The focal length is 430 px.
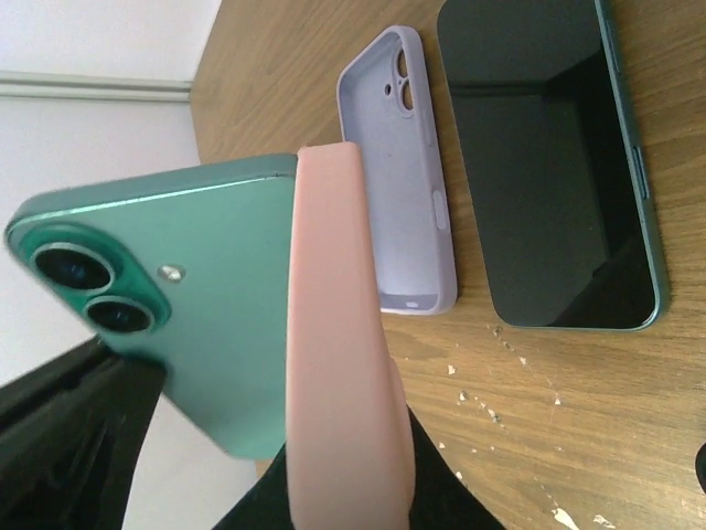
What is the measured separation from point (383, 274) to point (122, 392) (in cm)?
17.5

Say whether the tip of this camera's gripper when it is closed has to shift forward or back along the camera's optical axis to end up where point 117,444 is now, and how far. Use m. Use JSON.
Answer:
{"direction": "forward", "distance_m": 0.028}

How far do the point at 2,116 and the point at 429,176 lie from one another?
2.297ft

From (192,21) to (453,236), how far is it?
1.716ft

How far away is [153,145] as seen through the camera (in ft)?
2.341

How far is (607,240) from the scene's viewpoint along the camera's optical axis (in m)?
0.146

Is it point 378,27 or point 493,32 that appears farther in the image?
point 378,27

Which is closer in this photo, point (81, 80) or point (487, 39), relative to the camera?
point (487, 39)

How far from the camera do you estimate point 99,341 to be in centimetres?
12.4

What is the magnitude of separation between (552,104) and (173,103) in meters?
0.726

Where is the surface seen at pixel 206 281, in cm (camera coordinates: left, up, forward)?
(3.5, -0.3, 10.1)

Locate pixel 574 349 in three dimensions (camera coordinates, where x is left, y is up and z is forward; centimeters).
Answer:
(-8.8, -3.3, 17.2)

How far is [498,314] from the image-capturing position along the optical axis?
0.194m

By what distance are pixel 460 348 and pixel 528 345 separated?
0.045 metres

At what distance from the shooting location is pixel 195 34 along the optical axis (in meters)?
0.588

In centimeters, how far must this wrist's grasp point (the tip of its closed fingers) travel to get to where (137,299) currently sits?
5.9

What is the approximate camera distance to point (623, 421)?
158mm

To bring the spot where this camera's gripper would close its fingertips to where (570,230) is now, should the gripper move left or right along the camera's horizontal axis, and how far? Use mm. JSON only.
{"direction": "right", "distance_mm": 79}

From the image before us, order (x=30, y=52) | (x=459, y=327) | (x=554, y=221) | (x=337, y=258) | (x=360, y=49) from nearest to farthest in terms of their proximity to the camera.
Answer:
1. (x=337, y=258)
2. (x=554, y=221)
3. (x=459, y=327)
4. (x=360, y=49)
5. (x=30, y=52)

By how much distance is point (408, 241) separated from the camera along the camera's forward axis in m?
0.245

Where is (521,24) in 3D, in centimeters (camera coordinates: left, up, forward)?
(-6.2, 9.0, 16.0)

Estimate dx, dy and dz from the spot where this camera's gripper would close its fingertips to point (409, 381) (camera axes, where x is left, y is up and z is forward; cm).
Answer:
(-3.4, -4.0, 17.8)

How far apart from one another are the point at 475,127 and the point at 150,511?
754 millimetres

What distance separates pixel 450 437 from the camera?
9.74 inches

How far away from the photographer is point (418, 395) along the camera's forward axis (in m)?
0.268

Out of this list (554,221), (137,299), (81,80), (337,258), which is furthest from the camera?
(81,80)

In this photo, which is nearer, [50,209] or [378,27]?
[50,209]
